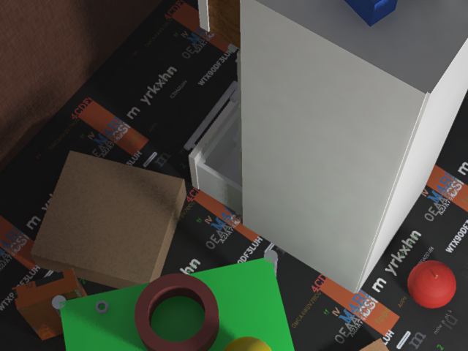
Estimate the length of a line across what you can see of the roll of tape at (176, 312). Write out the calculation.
Physical span ≈ 11.0 cm
Opposite edges: (134, 312), (218, 312)
Span in pixels = 218 - 134 = 84 px
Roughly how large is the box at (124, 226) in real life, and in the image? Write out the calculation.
Physical span ≈ 20.8 cm
Opposite edges: (48, 206), (171, 239)
Span in pixels = sqrt((171 - 48)^2 + (239 - 206)^2) = 127 px
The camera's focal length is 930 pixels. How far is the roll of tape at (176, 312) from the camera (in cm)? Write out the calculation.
Distance from the camera = focal length * physical span / span in pixels = 930 * 11.0 / 84 = 121.8 cm
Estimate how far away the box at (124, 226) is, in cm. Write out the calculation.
Distance from the camera = focal length * physical span / span in pixels = 930 * 20.8 / 127 = 152.3 cm
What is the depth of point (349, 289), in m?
1.526
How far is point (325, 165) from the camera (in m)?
1.190
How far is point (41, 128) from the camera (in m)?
1.660
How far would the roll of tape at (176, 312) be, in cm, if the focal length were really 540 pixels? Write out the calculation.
Distance from the camera = focal length * physical span / span in pixels = 540 * 11.0 / 84 = 70.7 cm
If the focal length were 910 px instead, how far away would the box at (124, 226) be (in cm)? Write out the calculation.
Distance from the camera = focal length * physical span / span in pixels = 910 * 20.8 / 127 = 149.0 cm
